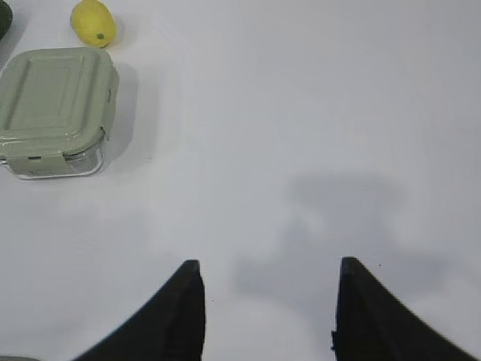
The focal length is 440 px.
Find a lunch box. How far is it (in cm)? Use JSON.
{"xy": [51, 110], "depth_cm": 37.3}
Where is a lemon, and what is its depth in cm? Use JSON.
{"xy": [93, 21], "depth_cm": 50.4}
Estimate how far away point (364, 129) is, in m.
0.46
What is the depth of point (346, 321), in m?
0.10
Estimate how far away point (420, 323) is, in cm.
8.5
